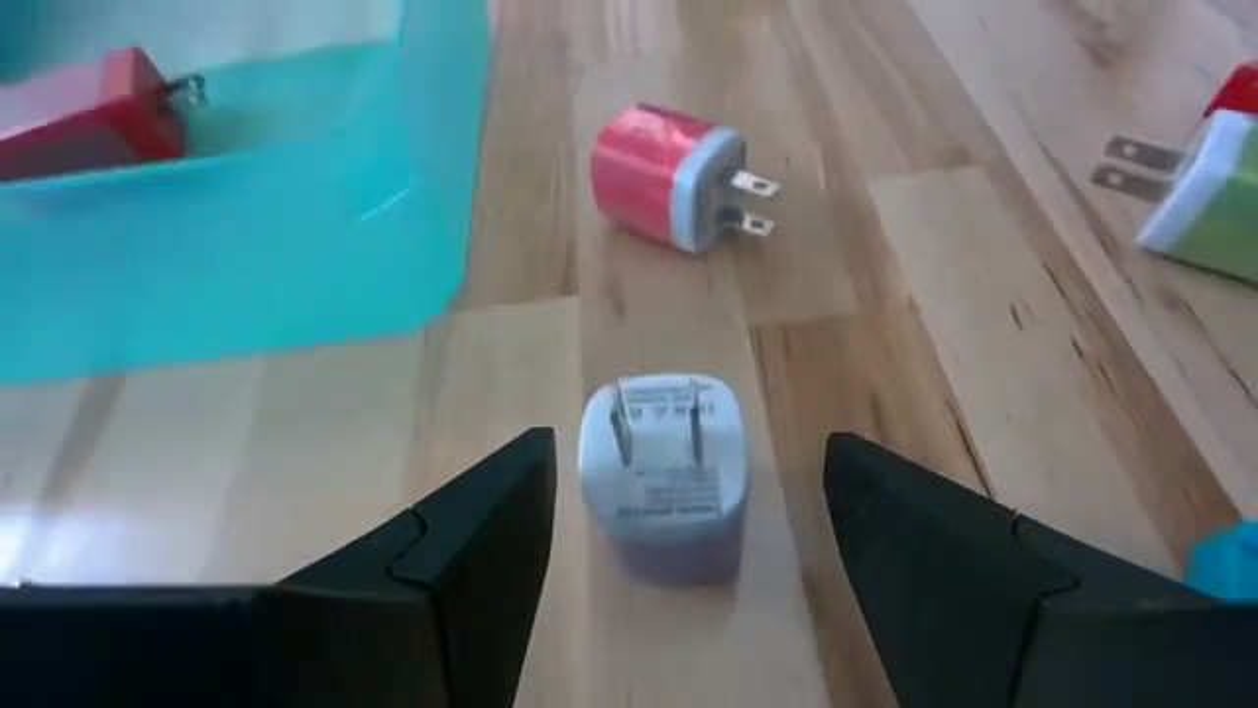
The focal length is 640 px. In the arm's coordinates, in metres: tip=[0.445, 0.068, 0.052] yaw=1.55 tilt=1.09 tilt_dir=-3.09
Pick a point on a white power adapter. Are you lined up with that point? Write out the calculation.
White power adapter: at (661, 455)
Going straight down, the gripper lands at: (692, 477)
Offset right in the picture ≈ -0.005 m
Offset up in the picture ≈ 0.005 m
Picture right, in the arm's axes = (cos(yaw), sin(yaw)) = (cos(1.55), sin(1.55)) = (0.021, 1.000)
Picture up, in the arm's axes = (-sin(yaw), cos(yaw)) = (-1.000, 0.021)
Move = offset right × picture right + offset up × picture up = -0.005 × (0.021, 1.000) + 0.005 × (-1.000, 0.021) = (-0.005, -0.005) m
Target = tip + move = (0.445, 0.068) + (-0.005, -0.005) = (0.440, 0.063) m
Distance to move = √((-0.005)² + (-0.005)²) = 0.007 m
Lined up (within 0.02 m)? 0.007 < 0.02, so yes
